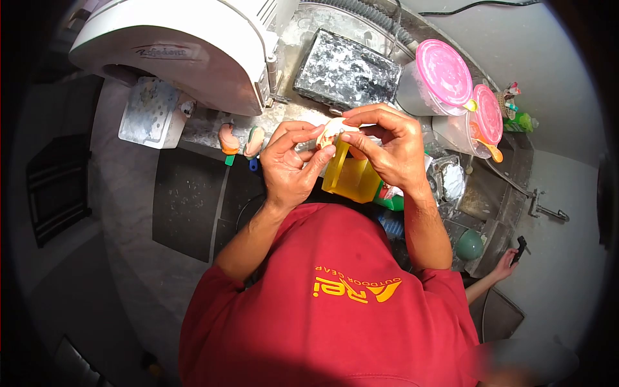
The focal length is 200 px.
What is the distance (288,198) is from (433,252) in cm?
26.9

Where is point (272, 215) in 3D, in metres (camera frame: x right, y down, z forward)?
(-0.055, 0.022, 0.290)

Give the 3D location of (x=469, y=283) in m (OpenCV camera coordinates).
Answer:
(0.690, 0.360, 0.591)

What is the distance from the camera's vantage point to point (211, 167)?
123.3cm

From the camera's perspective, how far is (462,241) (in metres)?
0.573

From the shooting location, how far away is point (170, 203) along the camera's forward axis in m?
1.234

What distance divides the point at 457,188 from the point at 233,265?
0.573 metres

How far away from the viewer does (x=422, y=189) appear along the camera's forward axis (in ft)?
0.773

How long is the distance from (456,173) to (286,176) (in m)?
0.457

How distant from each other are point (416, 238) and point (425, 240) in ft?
0.054

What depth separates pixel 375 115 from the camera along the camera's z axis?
0.697 feet

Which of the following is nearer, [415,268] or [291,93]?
[415,268]

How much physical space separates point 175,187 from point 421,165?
1519 millimetres

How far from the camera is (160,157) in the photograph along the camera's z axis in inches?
43.93

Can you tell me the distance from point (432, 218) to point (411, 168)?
0.098m

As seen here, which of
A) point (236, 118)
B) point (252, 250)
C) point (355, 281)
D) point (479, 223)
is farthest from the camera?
point (479, 223)

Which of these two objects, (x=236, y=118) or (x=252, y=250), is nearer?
(x=252, y=250)

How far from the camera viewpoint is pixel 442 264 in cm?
30.0

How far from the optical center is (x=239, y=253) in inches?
12.44

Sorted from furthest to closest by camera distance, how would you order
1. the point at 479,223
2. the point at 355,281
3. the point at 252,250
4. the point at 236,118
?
the point at 479,223
the point at 236,118
the point at 252,250
the point at 355,281

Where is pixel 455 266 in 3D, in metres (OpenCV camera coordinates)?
(0.619, 0.279, 0.636)

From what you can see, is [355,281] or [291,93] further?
[291,93]

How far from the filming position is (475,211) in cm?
74.8
